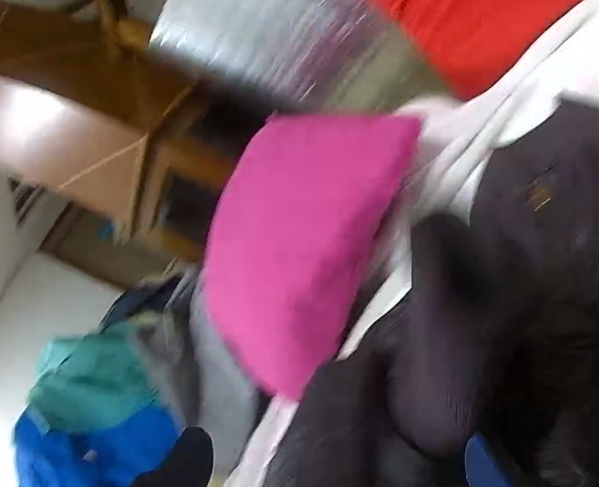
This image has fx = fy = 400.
How far away does the spot at (503,289) sit from the point where this was shot (m)? Answer: 0.233
Tell me if the spot at (514,119) is nearer to the camera than 0.8 metres. Write 1 for yes and 0 for no. Answer: 1
Depth of the spot at (586,141) from the viewer (m)? Answer: 0.222
Which of these is closer to the viewer: the spot at (253,465) or the spot at (319,78)? Answer: spot at (253,465)
If you stretched a string from the spot at (93,264) straight to the spot at (586,141), how long would it be (m)? Answer: 4.735
distance from camera to the spot at (93,264) (m)? Answer: 4.186
The spot at (514,119) and the spot at (381,381): distance (m)? Answer: 0.295
